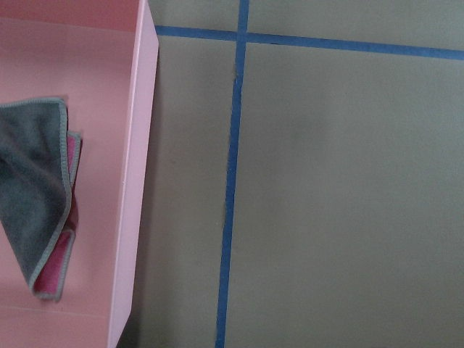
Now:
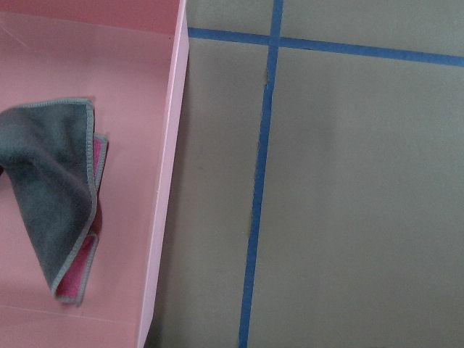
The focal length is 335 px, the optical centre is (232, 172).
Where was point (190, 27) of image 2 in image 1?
[159, 26]
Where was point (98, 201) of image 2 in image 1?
[74, 197]
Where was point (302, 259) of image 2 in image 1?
[276, 248]
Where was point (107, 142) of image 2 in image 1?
[81, 139]
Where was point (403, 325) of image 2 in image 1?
[377, 310]
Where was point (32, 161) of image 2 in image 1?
[4, 159]
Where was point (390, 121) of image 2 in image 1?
[357, 111]
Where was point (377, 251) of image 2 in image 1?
[348, 238]
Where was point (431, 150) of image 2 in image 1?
[398, 138]
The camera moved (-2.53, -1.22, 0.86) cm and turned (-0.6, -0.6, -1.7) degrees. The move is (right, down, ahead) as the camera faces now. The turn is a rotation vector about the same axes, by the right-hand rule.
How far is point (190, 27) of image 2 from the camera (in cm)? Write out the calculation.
Match in image 1: (159, 26)
Lens distortion: small
With the camera's turn undone = (159, 26) rotated by (0.6, 0.6, 1.7) degrees = (167, 20)
Parallax in x = 167 - 190 = -23 px
Pixels from centre = 167 - 232 = -65 px
Depth = (focal length · move right - pixels from centre · move ahead) / parallax = (335 · (-2.53) - (-65) · 0.86) / (-23) = (-847.55 - (-55.9)) / (-23) = -791.65 / (-23) = 34.4 cm
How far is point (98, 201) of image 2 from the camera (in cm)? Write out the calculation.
Match in image 1: (74, 197)
Lens distortion: small
With the camera's turn undone = (74, 197) rotated by (0.6, 0.6, 1.7) degrees = (78, 189)
Parallax in x = 78 - 98 = -20 px
Pixels from centre = 78 - 232 = -154 px
Depth = (focal length · move right - pixels from centre · move ahead) / parallax = (335 · (-2.53) - (-154) · 0.86) / (-20) = (-847.55 - (-132.44)) / (-20) = -715.11 / (-20) = 35.8 cm
